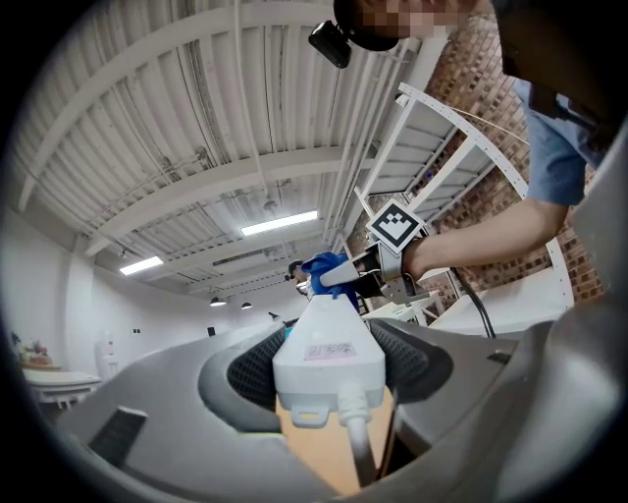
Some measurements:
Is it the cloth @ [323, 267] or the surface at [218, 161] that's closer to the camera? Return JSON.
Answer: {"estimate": "cloth @ [323, 267]"}
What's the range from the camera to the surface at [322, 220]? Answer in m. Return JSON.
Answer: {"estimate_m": 3.442}
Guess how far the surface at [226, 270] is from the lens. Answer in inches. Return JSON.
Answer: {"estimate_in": 138.5}
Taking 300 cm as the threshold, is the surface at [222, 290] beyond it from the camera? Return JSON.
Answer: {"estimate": true}
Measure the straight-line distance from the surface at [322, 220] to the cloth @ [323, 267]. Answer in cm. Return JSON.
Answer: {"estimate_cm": 325.1}
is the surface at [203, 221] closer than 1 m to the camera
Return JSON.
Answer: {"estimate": false}
